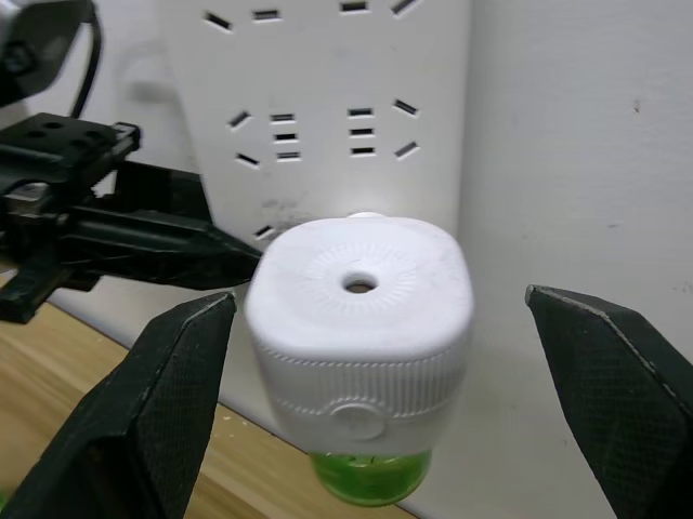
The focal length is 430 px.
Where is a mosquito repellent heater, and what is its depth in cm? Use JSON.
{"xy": [360, 303], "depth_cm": 10.1}
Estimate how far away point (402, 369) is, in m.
0.09
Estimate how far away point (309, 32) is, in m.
0.12
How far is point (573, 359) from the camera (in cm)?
8.4
